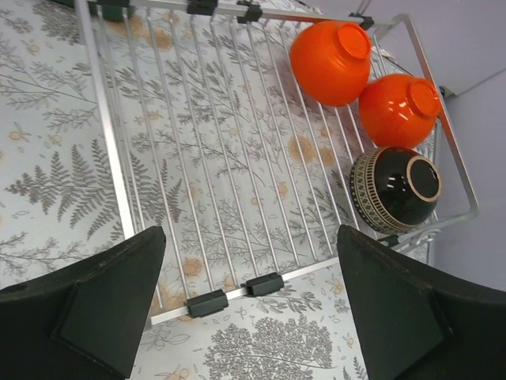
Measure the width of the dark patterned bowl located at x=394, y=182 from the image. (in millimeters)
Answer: 97 mm
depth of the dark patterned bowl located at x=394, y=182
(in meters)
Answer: 0.342 m
